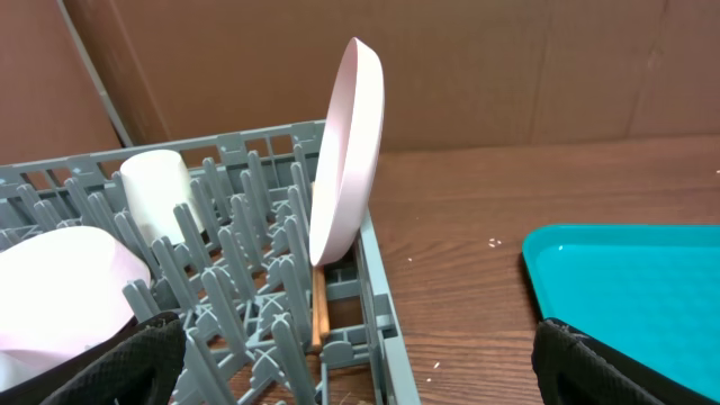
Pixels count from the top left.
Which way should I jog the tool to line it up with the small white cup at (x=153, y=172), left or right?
Left.
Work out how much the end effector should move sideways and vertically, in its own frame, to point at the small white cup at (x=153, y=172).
203 millimetres to the left / 57 millimetres down.
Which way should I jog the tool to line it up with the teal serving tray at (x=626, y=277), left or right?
Right.
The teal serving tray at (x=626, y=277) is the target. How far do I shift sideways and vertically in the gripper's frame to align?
233 millimetres to the right / 126 millimetres down.
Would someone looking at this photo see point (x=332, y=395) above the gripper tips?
No.
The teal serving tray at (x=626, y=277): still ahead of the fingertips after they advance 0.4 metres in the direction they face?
No.
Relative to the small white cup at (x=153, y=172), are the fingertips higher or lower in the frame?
Lower.
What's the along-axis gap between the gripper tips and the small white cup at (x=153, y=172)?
261 millimetres.
